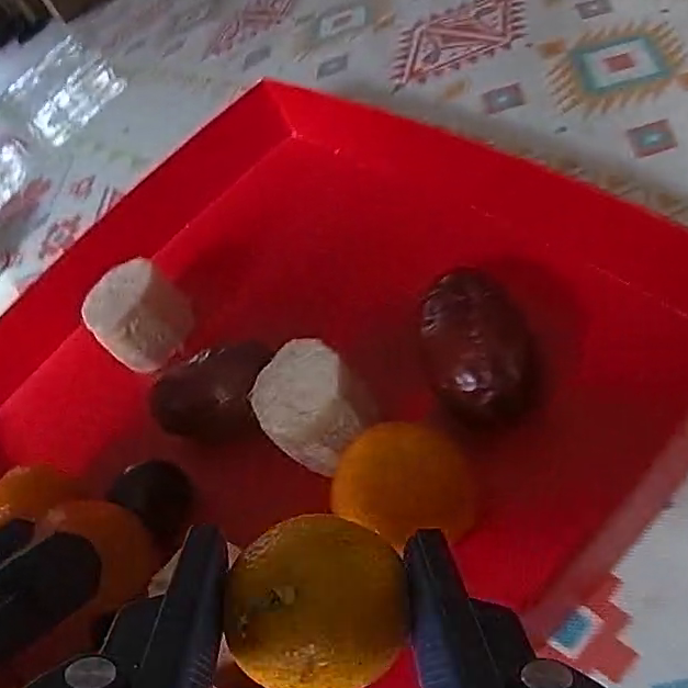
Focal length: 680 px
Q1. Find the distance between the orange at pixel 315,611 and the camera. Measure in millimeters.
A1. roughly 101mm

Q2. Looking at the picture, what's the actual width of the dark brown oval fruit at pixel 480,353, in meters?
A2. roughly 0.028m

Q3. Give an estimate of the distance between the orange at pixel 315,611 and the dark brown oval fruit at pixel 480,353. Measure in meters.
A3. roughly 0.088m

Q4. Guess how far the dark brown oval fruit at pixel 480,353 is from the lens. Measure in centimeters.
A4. roughly 16.6cm

